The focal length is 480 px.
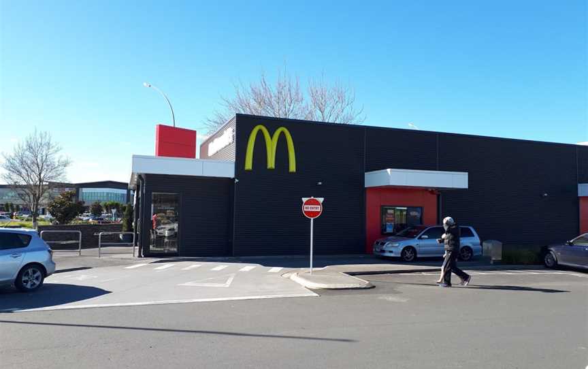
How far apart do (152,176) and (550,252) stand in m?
15.7

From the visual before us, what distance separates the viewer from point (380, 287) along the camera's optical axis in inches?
493

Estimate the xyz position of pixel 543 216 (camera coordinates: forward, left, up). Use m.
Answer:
(26.05, -13.54, -1.75)

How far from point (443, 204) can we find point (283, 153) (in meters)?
8.61

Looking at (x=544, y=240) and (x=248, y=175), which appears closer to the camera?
(x=248, y=175)

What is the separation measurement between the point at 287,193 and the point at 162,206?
5341 mm

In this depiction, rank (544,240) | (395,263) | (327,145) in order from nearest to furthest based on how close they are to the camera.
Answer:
(395,263)
(327,145)
(544,240)

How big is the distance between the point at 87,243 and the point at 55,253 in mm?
7163

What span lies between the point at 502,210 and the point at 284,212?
12.1m

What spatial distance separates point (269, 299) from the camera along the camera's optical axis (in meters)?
10.5

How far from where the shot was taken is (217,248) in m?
20.4

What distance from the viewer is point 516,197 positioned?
25.5 meters

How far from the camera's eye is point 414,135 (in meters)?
23.5

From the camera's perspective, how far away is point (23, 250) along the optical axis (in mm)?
10984

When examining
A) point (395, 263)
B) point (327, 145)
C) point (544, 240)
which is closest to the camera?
point (395, 263)

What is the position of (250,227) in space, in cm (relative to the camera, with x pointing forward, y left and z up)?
(2041, 187, -184)

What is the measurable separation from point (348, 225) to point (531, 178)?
11339 millimetres

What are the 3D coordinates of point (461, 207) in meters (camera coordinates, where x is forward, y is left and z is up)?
(24.16, -8.41, -1.18)

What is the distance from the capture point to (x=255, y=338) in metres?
6.97

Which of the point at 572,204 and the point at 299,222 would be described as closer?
the point at 299,222

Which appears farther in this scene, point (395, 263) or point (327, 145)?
point (327, 145)

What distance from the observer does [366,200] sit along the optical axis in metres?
22.4

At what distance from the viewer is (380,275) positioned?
1516 centimetres
